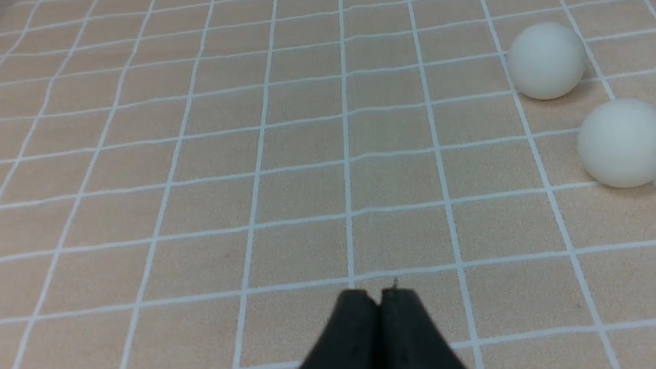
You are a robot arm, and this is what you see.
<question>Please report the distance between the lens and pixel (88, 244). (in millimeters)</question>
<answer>Roughly 345 millimeters from the viewpoint.</answer>
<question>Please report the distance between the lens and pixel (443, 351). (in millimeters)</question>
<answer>Roughly 93 millimeters from the viewpoint.</answer>
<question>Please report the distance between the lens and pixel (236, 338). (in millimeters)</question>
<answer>Roughly 290 millimeters from the viewpoint.</answer>
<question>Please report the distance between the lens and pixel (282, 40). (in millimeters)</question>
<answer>Roughly 454 millimeters from the viewpoint.</answer>
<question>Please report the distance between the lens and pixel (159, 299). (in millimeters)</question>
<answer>Roughly 313 millimeters from the viewpoint.</answer>
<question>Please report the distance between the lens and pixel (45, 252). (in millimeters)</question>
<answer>Roughly 346 millimeters from the viewpoint.</answer>
